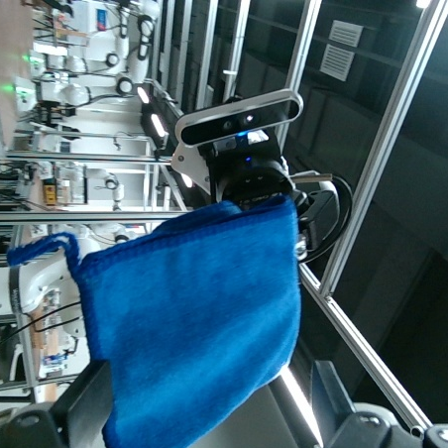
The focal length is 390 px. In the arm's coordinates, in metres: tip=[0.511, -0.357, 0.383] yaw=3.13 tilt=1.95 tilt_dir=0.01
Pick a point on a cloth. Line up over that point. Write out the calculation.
Cloth: at (191, 304)
Going straight down, the gripper lands: left of the image
Error right in the image ≈ -0.051 m, after correcting for the viewing angle (in raw pixels, the point is right of the landing spot)
Error up in the image ≈ -0.026 m
Image right, in the arm's axes = (cos(yaw), sin(yaw)) = (cos(3.13), sin(3.13)) = (-1.000, 0.012)
Image up, in the arm's axes = (-sin(yaw), cos(yaw)) = (-0.012, -1.000)
Move = error right × image right + error up × image up = -0.051 × (-1.000, 0.012) + (-0.026) × (-0.012, -1.000) = (0.051, 0.025) m
Goal = tip + move = (0.511, -0.357) + (0.051, 0.025) = (0.562, -0.332) m
Length of the move = √(0.051² + 0.025²) = 0.057 m
Lined up before the move (within 0.02 m)? 0.057 ≥ 0.02, so no
